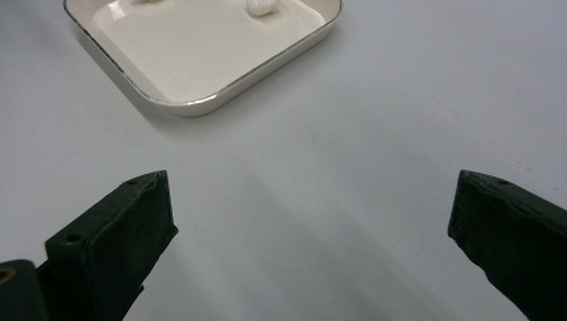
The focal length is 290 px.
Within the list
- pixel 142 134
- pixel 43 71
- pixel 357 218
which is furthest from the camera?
pixel 43 71

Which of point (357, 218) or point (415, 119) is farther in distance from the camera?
point (415, 119)

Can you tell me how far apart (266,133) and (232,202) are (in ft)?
0.147

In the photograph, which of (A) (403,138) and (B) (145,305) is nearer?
(B) (145,305)

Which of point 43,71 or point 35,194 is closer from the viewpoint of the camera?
point 35,194

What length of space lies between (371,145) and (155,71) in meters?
0.139

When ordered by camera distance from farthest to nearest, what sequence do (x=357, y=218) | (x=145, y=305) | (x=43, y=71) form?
1. (x=43, y=71)
2. (x=357, y=218)
3. (x=145, y=305)

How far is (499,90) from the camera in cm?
18.4

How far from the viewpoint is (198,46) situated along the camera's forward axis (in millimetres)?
195

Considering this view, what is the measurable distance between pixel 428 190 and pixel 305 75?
3.94 inches

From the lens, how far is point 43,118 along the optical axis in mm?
165

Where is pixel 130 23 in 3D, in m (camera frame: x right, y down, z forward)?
(-0.108, -0.099, 0.206)

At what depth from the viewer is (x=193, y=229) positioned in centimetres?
13.5

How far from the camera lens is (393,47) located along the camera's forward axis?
20.2 centimetres

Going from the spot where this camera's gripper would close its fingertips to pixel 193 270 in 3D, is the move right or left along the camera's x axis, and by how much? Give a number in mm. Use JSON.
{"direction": "left", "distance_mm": 48}

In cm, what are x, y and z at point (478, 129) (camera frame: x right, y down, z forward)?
(11.5, -1.9, 16.8)

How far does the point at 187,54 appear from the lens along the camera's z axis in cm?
19.1

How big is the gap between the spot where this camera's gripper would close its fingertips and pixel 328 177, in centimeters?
4.1

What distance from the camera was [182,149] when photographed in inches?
6.17

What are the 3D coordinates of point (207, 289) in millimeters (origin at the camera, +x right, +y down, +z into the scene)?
(-31, 54, 122)

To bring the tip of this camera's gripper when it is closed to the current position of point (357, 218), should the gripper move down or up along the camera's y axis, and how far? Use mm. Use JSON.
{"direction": "down", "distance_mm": 19}

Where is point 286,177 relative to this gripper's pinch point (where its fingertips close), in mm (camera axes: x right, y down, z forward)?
(-7, 0, 38)

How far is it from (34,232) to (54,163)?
36mm

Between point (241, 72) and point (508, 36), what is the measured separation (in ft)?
0.647

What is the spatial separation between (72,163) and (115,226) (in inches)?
4.49

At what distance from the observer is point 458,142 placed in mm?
163

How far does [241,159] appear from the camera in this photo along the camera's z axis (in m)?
0.154
